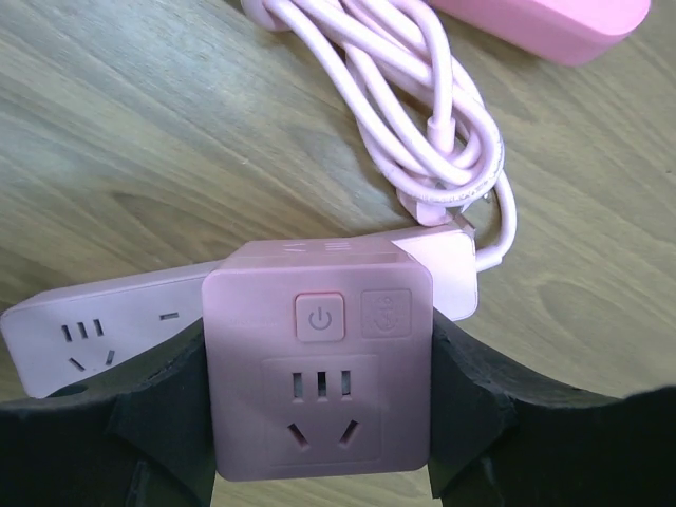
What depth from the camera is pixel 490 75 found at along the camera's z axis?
0.643 feet

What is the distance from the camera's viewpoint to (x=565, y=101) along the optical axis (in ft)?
0.671

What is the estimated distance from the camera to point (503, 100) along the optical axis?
20.0 centimetres

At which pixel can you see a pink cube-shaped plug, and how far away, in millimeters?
[317,359], 105 millimeters

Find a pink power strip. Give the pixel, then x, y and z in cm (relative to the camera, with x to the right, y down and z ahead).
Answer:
[95,333], at (-10.0, 3.1, 17.0)

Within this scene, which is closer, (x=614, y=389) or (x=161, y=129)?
(x=161, y=129)

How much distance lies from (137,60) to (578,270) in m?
0.240

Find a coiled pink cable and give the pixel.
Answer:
[394,118]

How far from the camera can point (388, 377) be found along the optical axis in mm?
107

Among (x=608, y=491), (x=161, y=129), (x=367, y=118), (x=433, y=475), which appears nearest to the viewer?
(x=608, y=491)

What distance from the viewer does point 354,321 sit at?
10.5 centimetres

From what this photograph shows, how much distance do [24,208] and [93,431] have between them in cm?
16.0

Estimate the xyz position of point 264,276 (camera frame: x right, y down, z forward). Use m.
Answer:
(-0.018, 0.005, 0.102)

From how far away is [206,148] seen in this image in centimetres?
18.5

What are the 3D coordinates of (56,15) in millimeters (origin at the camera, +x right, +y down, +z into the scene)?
(-113, -96, 165)

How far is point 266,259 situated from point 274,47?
0.110 metres

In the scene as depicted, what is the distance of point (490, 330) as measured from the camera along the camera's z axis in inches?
9.01

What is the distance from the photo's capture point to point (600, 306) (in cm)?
23.7

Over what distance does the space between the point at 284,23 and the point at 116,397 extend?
155 millimetres

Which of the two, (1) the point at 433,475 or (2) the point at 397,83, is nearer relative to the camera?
(1) the point at 433,475
